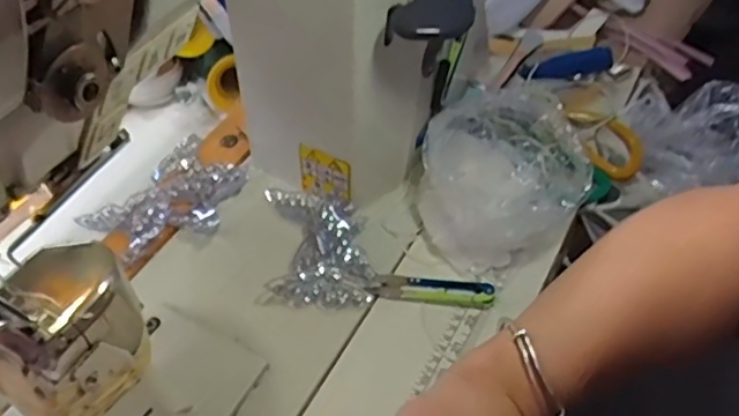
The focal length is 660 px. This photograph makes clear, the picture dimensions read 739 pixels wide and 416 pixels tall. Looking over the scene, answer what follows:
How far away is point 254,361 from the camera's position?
48.3 centimetres

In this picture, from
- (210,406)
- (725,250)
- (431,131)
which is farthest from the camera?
(431,131)

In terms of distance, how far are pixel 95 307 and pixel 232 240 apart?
0.238m

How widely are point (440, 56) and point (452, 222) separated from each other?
140mm

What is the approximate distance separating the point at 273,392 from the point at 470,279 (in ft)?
0.575

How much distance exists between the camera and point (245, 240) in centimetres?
55.8

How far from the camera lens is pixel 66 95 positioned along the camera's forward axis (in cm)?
21.6

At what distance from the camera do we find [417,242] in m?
0.560

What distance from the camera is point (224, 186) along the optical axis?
0.584m

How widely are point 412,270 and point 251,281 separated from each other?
0.132 meters

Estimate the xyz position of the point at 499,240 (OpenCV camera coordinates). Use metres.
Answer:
(0.102, 0.026, 0.520)

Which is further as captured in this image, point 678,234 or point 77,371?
point 678,234

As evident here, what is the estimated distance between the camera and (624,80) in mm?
707

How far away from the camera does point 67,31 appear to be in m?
0.213

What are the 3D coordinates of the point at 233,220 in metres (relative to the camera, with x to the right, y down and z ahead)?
(-0.116, 0.010, 0.567)

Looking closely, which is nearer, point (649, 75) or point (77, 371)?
point (77, 371)

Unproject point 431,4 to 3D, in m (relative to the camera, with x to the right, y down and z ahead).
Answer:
(0.041, -0.136, 0.442)

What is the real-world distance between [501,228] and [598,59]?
269mm

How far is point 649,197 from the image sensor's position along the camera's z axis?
587mm

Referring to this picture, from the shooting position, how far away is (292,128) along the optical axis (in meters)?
0.543

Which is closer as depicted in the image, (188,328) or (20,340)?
(20,340)

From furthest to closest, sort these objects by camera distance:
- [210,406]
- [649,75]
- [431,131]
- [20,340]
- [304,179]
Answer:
[649,75] > [304,179] > [431,131] > [210,406] > [20,340]

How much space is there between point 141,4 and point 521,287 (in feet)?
1.239
